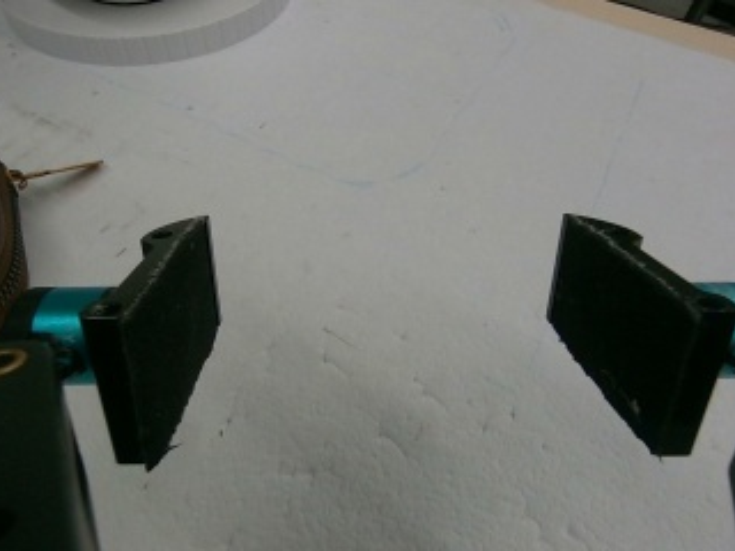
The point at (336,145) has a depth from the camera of 22.2 cm.
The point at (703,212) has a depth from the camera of 21.0 cm.
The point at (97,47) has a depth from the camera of 24.5 cm.
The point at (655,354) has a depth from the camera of 8.1 cm.
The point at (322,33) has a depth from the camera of 27.7 cm.
